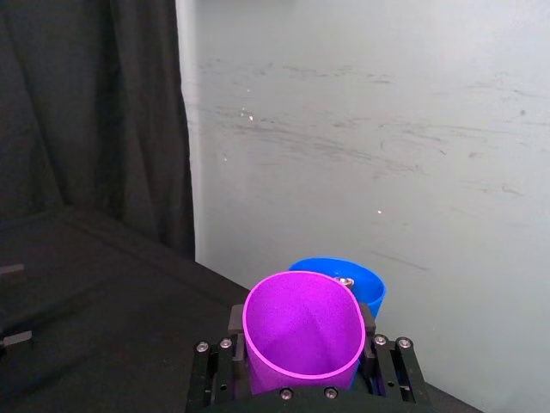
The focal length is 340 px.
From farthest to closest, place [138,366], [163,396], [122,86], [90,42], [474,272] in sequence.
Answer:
[122,86] → [90,42] → [474,272] → [138,366] → [163,396]

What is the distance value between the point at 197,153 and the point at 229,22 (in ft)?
1.096

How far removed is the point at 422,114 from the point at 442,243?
0.228 metres

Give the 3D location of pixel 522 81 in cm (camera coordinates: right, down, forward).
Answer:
(34.0, -17.3, 46.1)

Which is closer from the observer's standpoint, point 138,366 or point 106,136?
point 138,366

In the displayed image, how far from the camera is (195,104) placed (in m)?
0.855

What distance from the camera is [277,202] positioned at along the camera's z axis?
801 mm

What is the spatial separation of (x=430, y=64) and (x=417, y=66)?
1.9cm

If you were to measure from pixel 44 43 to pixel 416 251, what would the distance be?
79.5cm

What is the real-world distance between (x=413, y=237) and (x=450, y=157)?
16.1 centimetres

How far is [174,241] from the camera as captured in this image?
943mm

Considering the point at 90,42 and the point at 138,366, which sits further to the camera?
the point at 90,42

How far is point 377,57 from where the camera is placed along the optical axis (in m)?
0.562

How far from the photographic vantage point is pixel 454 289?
611mm

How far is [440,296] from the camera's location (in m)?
0.632

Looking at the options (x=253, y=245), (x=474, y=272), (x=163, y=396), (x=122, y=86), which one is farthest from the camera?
(x=253, y=245)

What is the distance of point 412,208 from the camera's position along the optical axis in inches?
23.97

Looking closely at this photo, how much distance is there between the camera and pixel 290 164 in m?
0.742

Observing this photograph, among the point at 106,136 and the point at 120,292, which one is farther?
the point at 106,136

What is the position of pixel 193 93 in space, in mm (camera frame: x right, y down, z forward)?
(-202, -285, 845)

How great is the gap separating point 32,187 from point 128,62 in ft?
1.090

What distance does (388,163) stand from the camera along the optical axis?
609mm

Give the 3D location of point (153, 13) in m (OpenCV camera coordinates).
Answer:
(-0.261, -0.417, 0.723)
